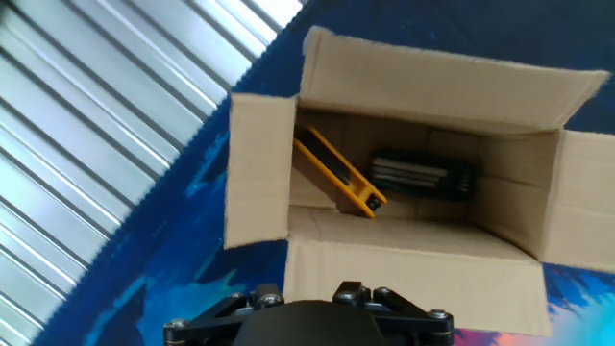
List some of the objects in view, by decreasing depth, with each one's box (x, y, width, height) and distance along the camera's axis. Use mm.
- yellow black tool: [294, 127, 93, 91]; 444 mm
- open cardboard box: [225, 29, 390, 306]; 347 mm

